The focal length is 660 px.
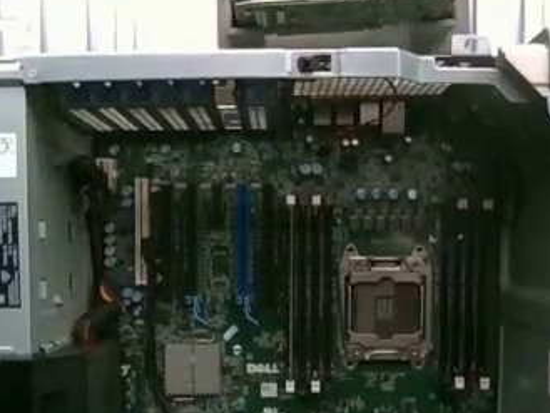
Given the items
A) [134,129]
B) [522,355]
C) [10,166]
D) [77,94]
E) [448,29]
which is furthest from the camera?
[448,29]

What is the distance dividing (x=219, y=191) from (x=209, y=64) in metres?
0.16

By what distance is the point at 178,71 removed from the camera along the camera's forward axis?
0.39m

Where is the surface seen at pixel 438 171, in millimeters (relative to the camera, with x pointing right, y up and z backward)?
(131, 27, -538)

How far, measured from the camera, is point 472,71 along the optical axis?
407mm

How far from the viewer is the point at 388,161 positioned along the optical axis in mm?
537

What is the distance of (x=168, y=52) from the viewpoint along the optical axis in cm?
39.1

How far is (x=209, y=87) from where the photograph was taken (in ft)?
1.41

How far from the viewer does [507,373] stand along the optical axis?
1.671 feet

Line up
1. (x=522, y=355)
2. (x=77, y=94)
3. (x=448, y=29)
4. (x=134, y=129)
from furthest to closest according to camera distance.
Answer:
(x=448, y=29)
(x=134, y=129)
(x=522, y=355)
(x=77, y=94)

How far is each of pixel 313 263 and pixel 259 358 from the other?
3.51 inches

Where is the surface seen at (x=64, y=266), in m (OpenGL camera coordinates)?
(-0.149, -0.043, -0.459)

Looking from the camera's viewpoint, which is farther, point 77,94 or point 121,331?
point 121,331

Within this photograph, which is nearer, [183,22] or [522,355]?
[522,355]

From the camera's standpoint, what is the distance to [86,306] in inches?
20.01

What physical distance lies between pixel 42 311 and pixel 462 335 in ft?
1.06

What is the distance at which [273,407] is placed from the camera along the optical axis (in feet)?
1.73

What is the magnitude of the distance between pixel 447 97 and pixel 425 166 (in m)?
0.06

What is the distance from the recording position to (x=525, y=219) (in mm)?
487

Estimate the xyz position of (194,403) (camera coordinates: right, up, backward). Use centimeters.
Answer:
(-6.6, -16.2, -52.6)

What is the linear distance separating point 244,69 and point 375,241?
20.3cm

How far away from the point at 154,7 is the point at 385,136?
0.22 meters

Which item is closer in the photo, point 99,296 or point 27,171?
point 27,171
